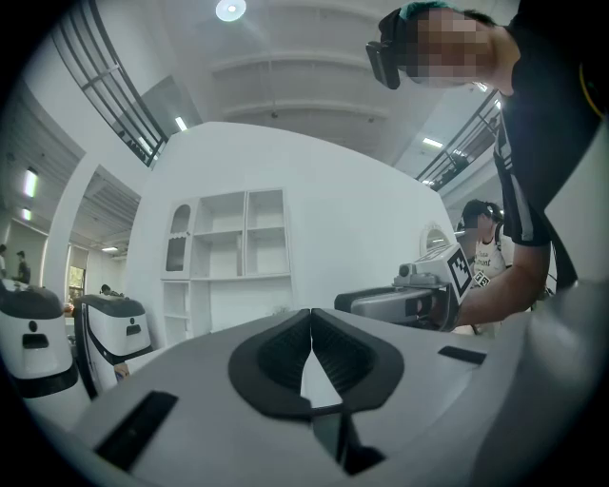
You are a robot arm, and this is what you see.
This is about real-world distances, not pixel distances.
> Any idea how far the point at (396, 252) is from the point at (191, 168)? Tell me briefly.
roughly 246 cm
> The point at (208, 292) and the point at (191, 168): which is further from the camera? Tell me briefly.
The more distant is the point at (191, 168).
> What is the distance between the point at (208, 292) and the point at (282, 170), measured point to point? Tell me briefly.
It comes to 133 cm.
> Estimate the distance from the camera to the point at (319, 246). Tell me briefly.
Its depth is about 120 cm.
> From where this photo was taken, how far away is the point at (396, 252)? Tell me briefly.
124 cm, roughly.
